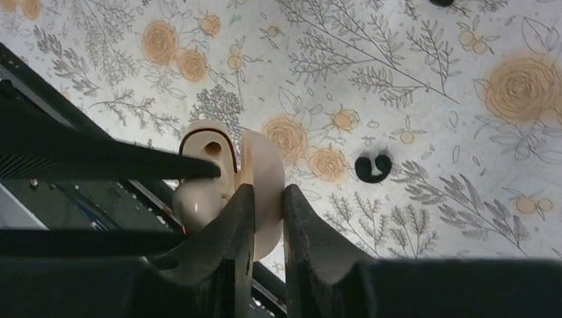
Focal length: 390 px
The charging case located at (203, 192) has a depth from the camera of 12.0 centimetres.
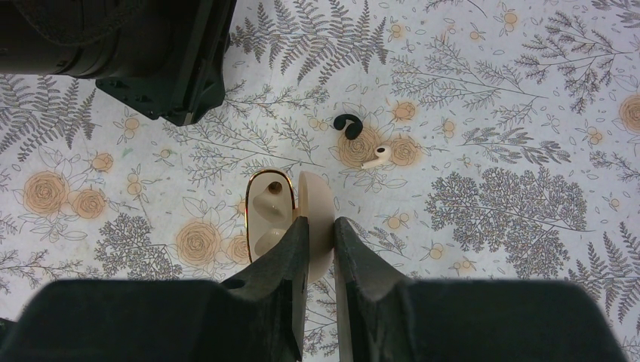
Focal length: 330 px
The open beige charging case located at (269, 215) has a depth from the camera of 15.5 centimetres.
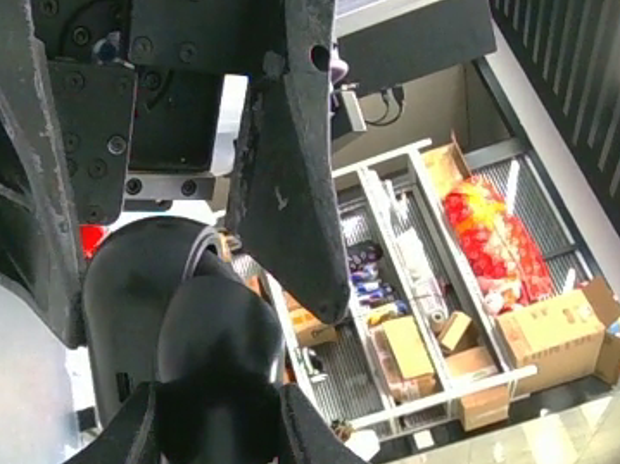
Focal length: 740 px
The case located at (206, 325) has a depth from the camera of 12.3 centimetres.
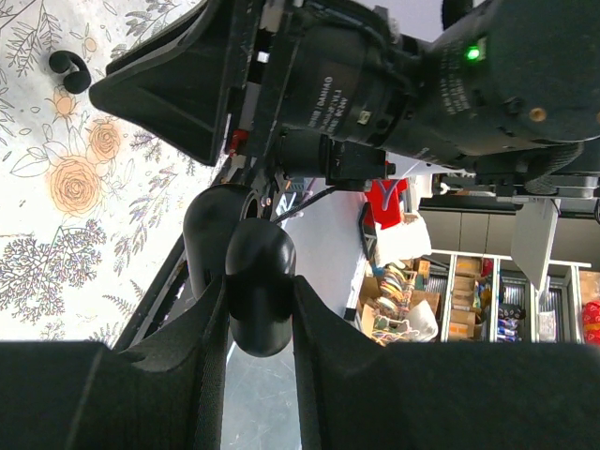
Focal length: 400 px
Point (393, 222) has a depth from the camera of 101.5 centimetres.
